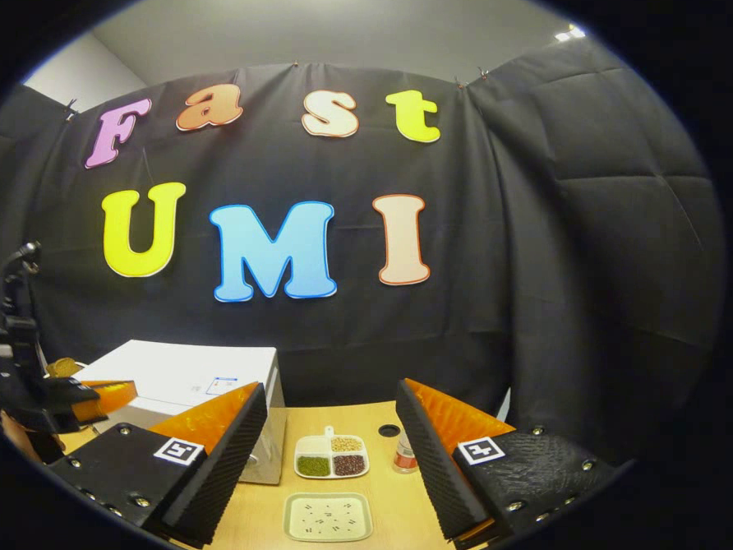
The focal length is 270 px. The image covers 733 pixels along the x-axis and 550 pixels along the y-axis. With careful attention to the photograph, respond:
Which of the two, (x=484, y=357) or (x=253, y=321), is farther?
(x=484, y=357)

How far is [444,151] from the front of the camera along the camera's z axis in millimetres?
795

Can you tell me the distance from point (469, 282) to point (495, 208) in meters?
0.28

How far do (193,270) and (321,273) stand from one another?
366 millimetres

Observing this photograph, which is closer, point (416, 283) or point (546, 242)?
point (546, 242)

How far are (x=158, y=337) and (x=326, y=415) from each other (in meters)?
0.56

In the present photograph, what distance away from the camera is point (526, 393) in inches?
21.70

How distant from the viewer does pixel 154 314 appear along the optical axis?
0.57 m

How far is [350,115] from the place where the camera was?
2.363ft

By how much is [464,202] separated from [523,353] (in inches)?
21.80

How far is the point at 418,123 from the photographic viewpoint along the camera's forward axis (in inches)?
30.55

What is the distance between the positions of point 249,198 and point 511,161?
0.82 metres

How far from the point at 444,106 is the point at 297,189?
2.319 ft

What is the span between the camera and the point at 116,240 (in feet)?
1.66

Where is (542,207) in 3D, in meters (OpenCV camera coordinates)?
(0.509, -0.212, 0.601)

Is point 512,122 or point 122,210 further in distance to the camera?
point 512,122

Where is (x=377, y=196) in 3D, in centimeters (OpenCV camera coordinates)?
(3.7, -26.4, 74.8)

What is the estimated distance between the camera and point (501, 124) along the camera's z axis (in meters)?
0.67

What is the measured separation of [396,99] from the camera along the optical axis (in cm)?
75.6

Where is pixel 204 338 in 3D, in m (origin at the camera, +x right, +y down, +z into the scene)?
(-0.459, 0.210, 0.629)

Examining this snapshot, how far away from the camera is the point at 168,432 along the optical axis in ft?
0.21
